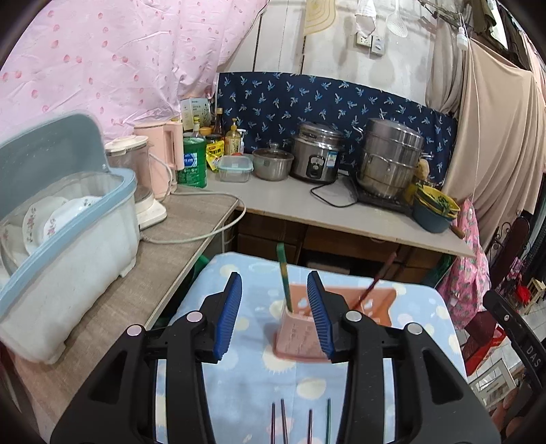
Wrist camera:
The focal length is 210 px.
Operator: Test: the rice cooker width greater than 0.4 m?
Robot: nope
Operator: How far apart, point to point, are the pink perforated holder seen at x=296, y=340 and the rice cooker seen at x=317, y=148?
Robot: 0.771 m
